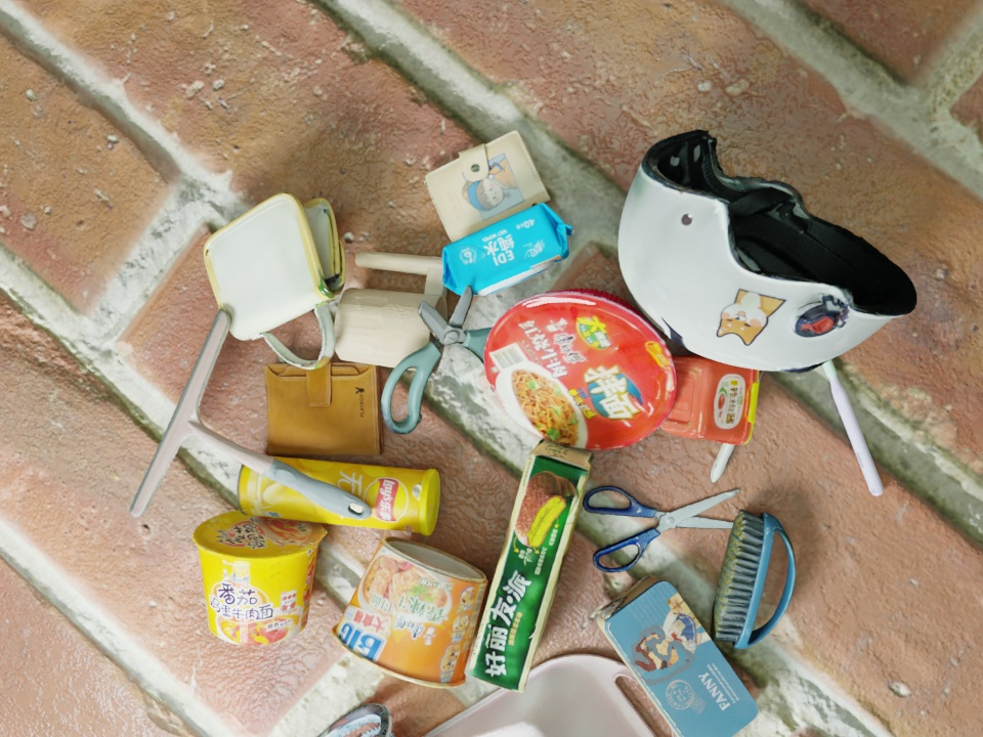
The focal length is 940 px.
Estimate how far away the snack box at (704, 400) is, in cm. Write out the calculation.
Edges: (676, 394), (756, 409)
Real size ≈ 8.1 cm
Apparent size = √((756 − 676)² + (409 − 394)²) = 81 px
Distance from the camera = focal length × real size ÷ apparent size = 940 × 8.1 ÷ 81 = 94.0 cm
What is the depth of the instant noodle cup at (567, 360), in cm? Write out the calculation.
Edges: (484, 368), (675, 368)
Real size ≈ 19.2 cm
Apparent size = 675 − 484 = 191 px
Distance from the camera = focal length × real size ÷ apparent size = 940 × 19.2 ÷ 191 = 94.5 cm
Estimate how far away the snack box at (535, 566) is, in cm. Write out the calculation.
Edges: (564, 446), (494, 685)
Real size ≈ 25.7 cm
Apparent size = √((564 − 494)² + (685 − 446)²) = 249 px
Distance from the camera = focal length × real size ÷ apparent size = 940 × 25.7 ÷ 249 = 97.0 cm
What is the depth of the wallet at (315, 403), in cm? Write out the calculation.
Edges: (266, 409), (379, 409)
Real size ≈ 12.6 cm
Apparent size = 379 − 266 = 113 px
Distance from the camera = focal length × real size ÷ apparent size = 940 × 12.6 ÷ 113 = 104.8 cm
